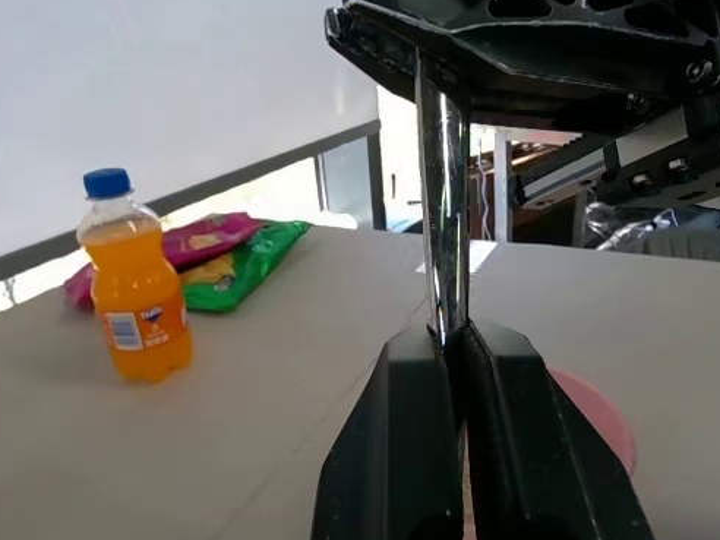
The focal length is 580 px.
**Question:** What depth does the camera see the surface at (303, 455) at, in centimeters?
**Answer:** 36.3

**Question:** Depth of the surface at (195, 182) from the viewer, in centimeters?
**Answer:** 95.4

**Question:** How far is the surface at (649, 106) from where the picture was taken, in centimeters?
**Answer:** 11.0

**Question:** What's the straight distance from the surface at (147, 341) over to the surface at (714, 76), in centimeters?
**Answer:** 41.4

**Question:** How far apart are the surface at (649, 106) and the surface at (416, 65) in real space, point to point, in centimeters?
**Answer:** 4.9

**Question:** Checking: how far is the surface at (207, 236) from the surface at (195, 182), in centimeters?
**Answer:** 34.6

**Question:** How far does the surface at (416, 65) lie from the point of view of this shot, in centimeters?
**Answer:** 9.5

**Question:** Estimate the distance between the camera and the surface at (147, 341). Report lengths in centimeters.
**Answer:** 43.9

